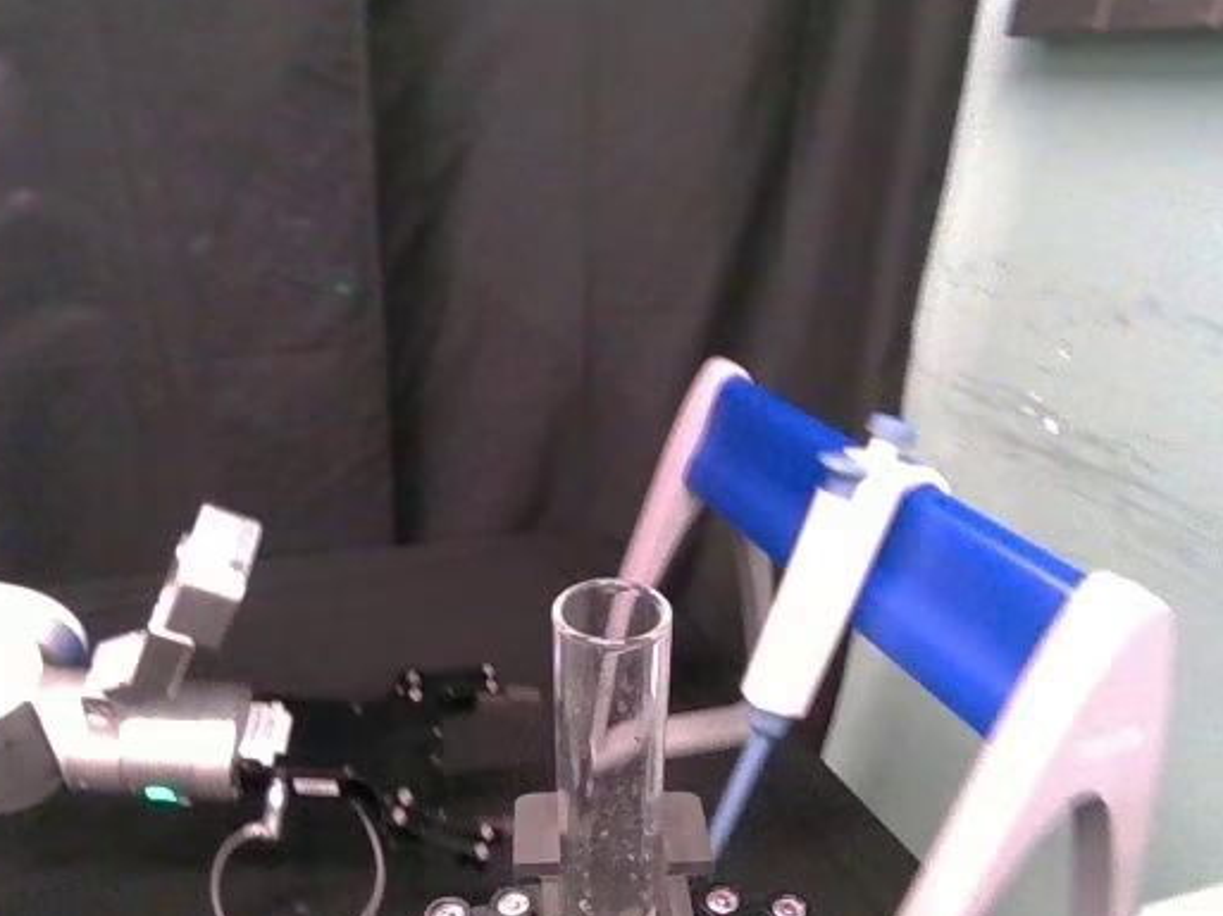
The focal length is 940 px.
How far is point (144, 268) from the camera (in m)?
0.729
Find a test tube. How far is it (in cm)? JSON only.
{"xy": [609, 721], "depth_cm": 12.7}
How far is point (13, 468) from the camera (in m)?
0.776
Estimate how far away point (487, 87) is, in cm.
74.5
